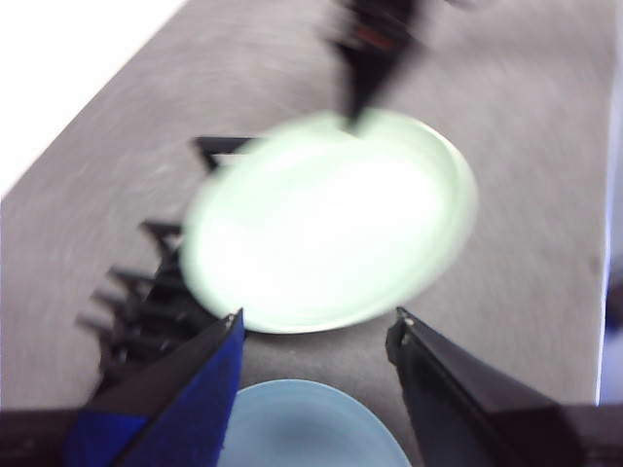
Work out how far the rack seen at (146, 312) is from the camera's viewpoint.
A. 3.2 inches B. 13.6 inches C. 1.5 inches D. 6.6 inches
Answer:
B.
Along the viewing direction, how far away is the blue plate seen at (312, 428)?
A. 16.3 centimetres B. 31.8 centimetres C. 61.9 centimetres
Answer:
B.
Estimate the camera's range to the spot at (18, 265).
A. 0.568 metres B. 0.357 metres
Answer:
A.
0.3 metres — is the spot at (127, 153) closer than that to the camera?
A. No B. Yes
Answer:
A.
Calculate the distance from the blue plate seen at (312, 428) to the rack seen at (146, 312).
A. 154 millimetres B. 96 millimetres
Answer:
A.
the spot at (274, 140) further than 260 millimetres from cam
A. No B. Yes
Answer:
B.
